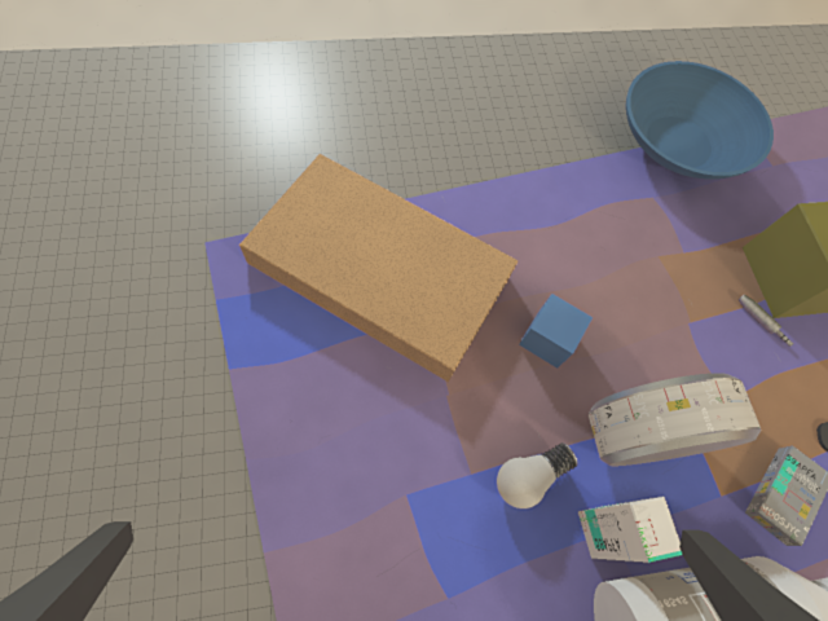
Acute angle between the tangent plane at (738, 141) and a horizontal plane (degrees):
41°
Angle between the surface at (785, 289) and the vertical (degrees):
0°
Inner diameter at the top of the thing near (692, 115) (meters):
0.113 metres
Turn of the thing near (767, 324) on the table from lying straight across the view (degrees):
53°
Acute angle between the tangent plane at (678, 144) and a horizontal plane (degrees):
0°
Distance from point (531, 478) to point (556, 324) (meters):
0.098 metres
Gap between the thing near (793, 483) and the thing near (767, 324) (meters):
0.076 metres
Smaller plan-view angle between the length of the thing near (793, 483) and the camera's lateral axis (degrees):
49°
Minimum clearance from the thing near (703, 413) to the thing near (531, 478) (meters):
0.013 metres
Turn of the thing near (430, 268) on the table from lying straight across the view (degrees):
31°
